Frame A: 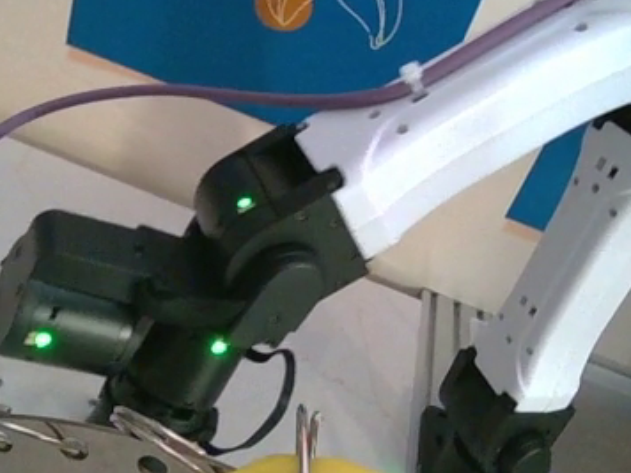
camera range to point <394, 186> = 12.6 inches
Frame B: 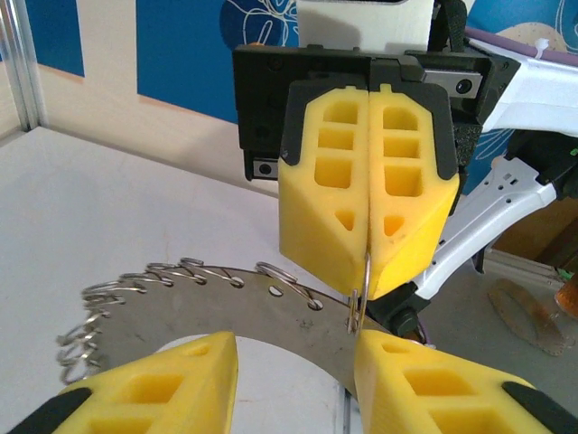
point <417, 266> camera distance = 4.0 inches
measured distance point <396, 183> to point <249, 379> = 17.0 inches
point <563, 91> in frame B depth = 11.3 inches
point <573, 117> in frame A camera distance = 13.2 inches
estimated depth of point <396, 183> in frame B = 4.0 inches
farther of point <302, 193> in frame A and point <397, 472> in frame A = Point <397, 472> in frame A
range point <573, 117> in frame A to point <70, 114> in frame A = 26.1 inches
